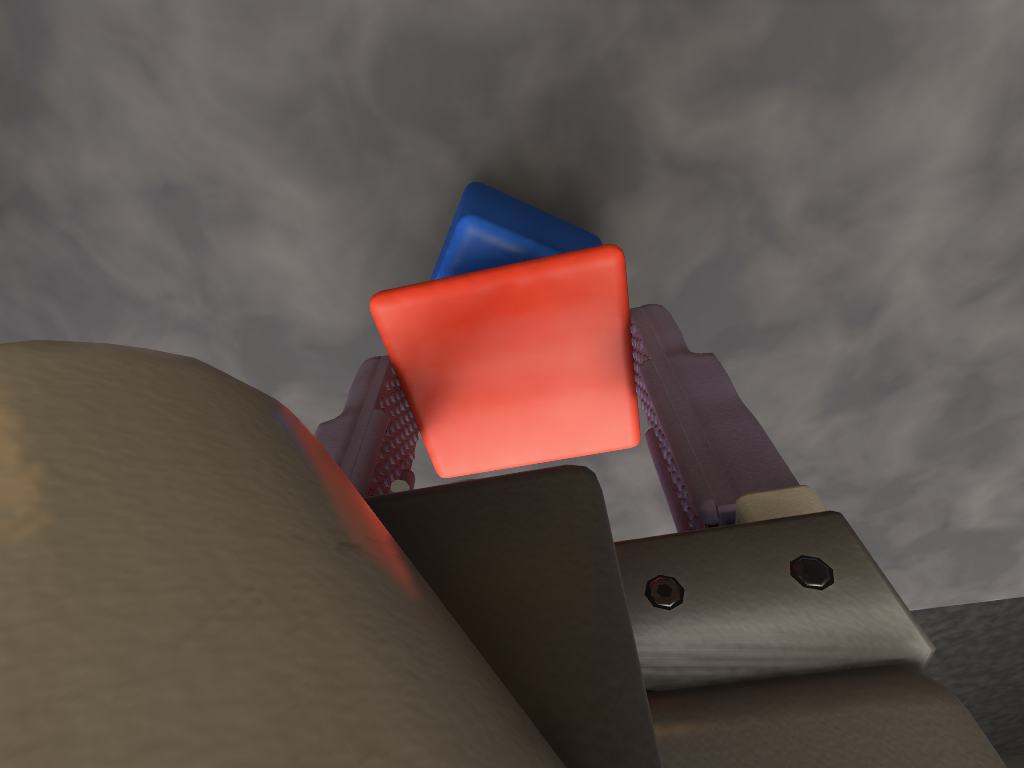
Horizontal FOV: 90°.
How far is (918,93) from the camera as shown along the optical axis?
0.186 meters

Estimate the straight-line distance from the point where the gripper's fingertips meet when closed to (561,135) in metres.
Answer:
0.096

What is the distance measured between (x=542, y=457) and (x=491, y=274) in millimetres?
65

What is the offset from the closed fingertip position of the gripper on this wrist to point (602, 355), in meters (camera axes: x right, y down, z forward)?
(0.024, -0.004, -0.011)

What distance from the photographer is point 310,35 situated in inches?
6.84

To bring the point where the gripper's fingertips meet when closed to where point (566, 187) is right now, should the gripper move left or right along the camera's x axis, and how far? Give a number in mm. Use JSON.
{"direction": "right", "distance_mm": 20}

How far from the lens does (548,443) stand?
16.6 centimetres

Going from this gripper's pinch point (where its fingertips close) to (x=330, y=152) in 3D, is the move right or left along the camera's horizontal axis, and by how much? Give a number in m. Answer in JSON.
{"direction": "left", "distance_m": 0.070}

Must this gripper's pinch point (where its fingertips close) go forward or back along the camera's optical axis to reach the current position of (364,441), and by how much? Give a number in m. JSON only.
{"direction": "back", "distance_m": 0.037}

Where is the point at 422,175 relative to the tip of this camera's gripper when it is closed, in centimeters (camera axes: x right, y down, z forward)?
(-3.6, -7.7, 4.2)

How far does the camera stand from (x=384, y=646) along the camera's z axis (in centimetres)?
2.3

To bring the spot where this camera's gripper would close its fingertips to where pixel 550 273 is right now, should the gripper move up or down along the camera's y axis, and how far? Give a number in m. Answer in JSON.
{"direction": "up", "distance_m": 0.024}

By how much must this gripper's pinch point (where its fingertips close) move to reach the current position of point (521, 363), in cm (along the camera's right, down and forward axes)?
(0.1, -0.2, -1.0)

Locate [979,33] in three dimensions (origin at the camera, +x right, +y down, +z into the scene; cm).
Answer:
(16.0, -12.0, 17.6)

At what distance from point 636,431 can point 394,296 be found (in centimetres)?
8.5

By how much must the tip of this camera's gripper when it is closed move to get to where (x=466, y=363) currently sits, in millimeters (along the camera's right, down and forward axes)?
(-15, -2, -10)

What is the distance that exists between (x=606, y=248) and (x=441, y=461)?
85mm

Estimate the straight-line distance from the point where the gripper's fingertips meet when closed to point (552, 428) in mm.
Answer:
22

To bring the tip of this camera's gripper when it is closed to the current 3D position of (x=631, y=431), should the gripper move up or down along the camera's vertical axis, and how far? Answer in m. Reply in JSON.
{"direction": "down", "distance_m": 0.019}

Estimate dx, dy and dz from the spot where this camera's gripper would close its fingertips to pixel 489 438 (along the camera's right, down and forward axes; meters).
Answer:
(-0.009, 0.022, 0.006)
